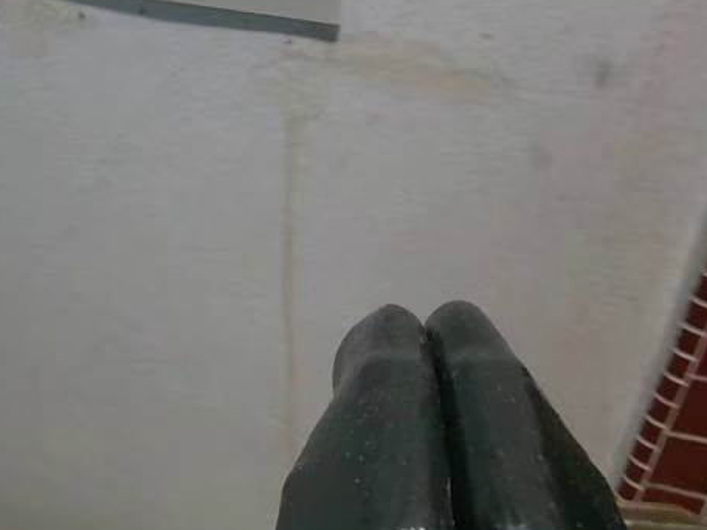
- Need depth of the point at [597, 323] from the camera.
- 45.4 cm
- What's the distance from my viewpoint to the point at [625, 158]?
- 40.8 cm
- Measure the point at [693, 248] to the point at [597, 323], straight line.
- 8.3 cm
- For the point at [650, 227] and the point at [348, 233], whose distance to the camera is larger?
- the point at [348, 233]
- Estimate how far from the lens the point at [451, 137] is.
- 43.4 cm
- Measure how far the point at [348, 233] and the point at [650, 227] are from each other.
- 21.5 cm
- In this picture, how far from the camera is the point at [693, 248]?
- 41.5 cm
